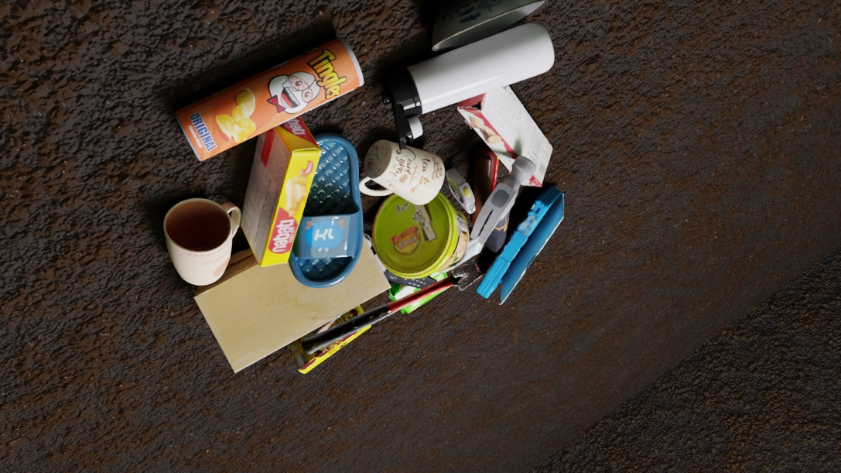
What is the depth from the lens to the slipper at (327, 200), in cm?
95.8
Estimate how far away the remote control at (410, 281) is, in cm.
125.6
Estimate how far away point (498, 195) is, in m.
1.188
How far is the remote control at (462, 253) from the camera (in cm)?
128.2
